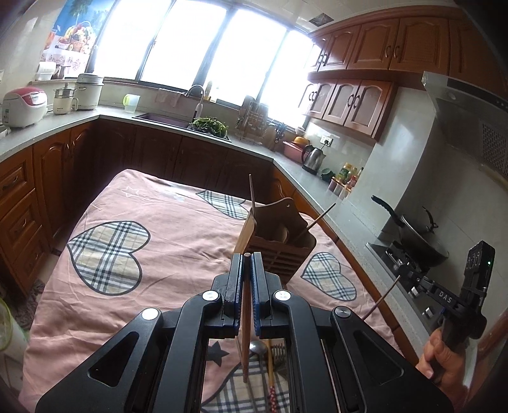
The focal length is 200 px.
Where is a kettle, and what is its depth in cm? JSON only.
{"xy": [313, 161], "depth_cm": 158.0}
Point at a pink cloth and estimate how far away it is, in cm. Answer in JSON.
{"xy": [189, 247], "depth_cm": 42.6}
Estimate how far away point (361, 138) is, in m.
1.16
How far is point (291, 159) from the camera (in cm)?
182.4
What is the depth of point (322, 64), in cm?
127.2
